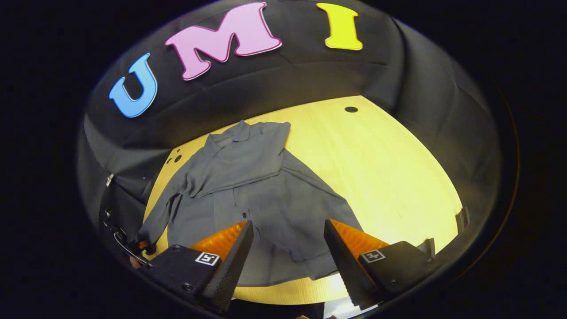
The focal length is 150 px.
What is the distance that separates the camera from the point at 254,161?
41.4 cm

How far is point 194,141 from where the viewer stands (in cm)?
66.4

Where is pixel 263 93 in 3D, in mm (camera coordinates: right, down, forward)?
(-87, -327, 517)

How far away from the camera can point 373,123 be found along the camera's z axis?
418mm

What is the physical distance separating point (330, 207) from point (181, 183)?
19.76 inches

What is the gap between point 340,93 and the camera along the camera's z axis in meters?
0.573

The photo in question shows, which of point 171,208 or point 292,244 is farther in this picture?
point 171,208

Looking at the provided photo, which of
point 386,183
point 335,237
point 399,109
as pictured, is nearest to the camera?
point 335,237

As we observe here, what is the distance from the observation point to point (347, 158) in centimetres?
34.7

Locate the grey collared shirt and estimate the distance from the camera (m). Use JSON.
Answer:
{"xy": [265, 199], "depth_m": 0.318}

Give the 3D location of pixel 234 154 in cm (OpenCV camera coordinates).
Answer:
(-17.0, -3.2, 46.7)

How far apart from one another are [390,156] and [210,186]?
531 mm

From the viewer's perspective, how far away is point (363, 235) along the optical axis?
0.308 ft

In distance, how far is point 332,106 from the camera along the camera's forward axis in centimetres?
56.3

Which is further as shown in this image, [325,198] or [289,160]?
[289,160]

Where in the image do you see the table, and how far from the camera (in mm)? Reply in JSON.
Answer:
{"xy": [389, 177], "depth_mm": 269}

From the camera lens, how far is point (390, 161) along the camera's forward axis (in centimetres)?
29.6

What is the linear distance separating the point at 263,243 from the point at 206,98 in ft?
1.980

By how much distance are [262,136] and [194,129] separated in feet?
1.318
